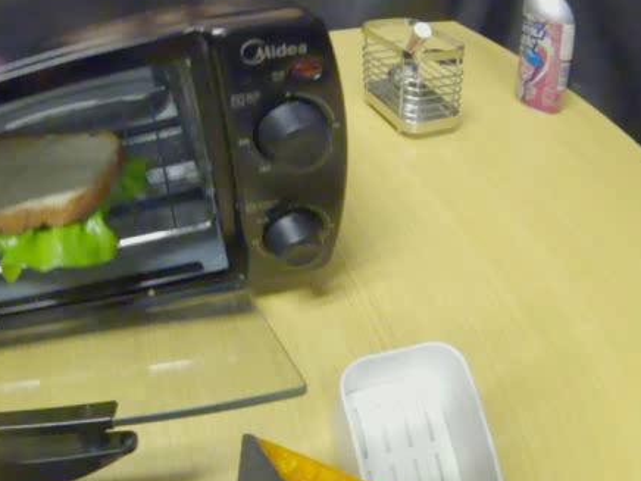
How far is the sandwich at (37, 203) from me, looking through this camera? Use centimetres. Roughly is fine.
Close to 23 cm.
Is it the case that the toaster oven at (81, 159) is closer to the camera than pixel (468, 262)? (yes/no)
Yes
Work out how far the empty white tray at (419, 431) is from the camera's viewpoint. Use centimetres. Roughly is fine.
Somewhere near 26 cm.
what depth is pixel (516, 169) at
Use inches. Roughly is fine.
The camera is 18 in from pixel (516, 169).
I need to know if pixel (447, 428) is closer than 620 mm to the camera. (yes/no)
Yes
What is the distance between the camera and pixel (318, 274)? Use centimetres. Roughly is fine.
Depth: 35 cm.
